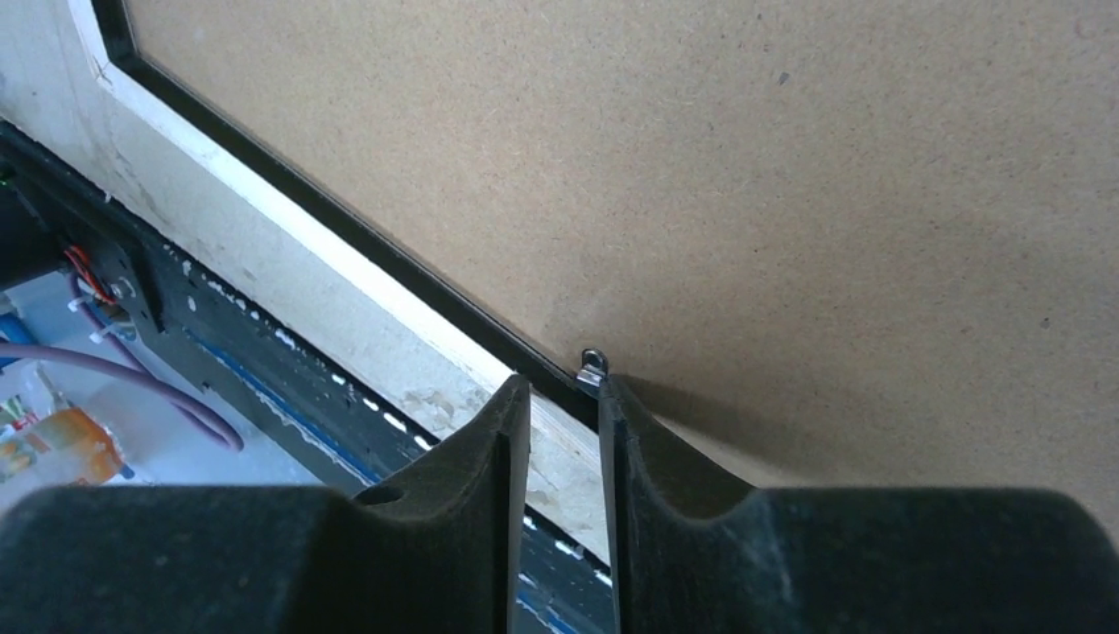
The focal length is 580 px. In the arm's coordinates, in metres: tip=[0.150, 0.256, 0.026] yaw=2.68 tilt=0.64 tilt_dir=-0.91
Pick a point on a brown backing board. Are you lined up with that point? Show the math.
Brown backing board: at (767, 194)
Where the gripper would land, going straight down: (582, 366)
Offset right in the image ≈ 0.039 m
Offset up in the image ≈ 0.059 m
Image right, in the arm's axes = (cos(yaw), sin(yaw)) = (cos(2.68), sin(2.68)) = (-0.895, 0.445)
Image up, in the arm's axes = (-sin(yaw), cos(yaw)) = (-0.445, -0.895)
Move = offset right × image right + offset up × image up = 0.039 × (-0.895, 0.445) + 0.059 × (-0.445, -0.895) = (-0.061, -0.035) m
Goal = tip + move = (0.150, 0.256) + (-0.061, -0.035) = (0.089, 0.221) m
Distance to move = √((-0.061)² + (-0.035)²) = 0.070 m
Lined up (within 0.02 m)? 0.070 ≥ 0.02, so no
